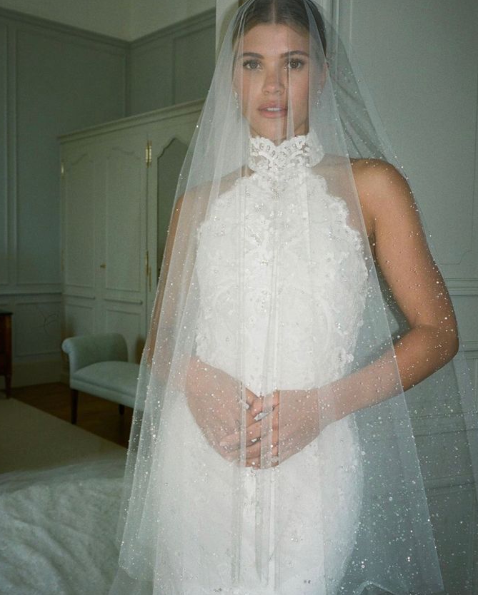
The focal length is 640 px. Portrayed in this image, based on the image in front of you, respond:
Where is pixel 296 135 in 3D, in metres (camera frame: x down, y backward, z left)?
(-0.27, -1.07, -0.10)

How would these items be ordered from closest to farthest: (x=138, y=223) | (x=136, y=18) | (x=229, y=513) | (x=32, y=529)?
(x=229, y=513)
(x=32, y=529)
(x=138, y=223)
(x=136, y=18)

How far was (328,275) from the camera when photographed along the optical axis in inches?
39.3

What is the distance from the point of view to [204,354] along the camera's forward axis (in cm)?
106

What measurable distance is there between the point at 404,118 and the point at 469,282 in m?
0.45

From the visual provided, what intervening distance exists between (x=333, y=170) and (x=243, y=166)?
0.15 metres

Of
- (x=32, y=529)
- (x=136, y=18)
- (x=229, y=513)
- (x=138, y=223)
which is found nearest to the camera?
(x=229, y=513)

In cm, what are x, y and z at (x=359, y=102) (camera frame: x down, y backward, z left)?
(-35, -113, -21)

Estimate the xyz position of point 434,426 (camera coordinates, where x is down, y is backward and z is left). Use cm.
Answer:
(24, -120, -37)

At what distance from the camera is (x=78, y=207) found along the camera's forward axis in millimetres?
5421

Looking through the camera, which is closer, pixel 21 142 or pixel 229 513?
pixel 229 513

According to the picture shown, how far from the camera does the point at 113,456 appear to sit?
326 centimetres

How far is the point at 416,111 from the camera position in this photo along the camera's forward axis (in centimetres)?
154

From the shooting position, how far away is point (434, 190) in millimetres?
1572

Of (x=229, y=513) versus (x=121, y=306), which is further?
(x=121, y=306)

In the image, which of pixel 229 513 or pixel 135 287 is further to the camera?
pixel 135 287

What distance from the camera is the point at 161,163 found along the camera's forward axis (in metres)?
4.53

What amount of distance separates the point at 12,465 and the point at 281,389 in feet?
8.69

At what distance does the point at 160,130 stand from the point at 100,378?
5.93 feet

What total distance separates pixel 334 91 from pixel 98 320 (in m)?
4.30

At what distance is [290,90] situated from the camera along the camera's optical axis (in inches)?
40.4

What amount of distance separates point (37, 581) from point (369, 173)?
1109 mm

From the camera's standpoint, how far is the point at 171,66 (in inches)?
206
